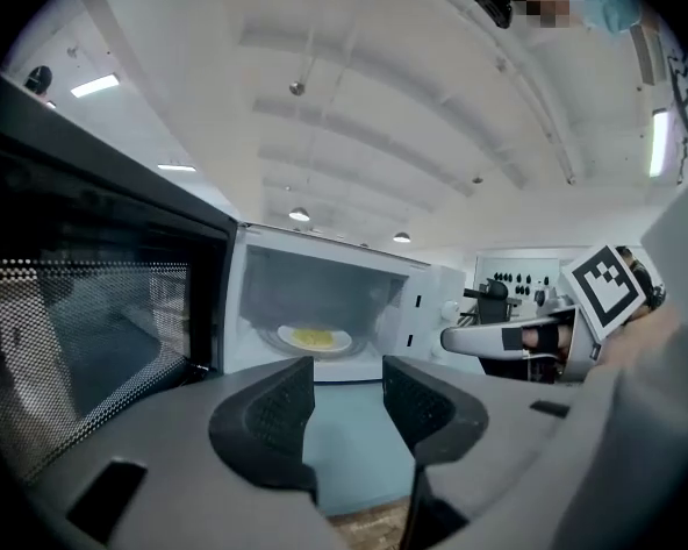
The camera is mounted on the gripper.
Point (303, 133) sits 2.91 m from the camera.
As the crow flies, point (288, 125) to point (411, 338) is 4.03 m.
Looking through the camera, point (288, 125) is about 2.70 m away.
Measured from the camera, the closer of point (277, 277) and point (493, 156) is point (277, 277).
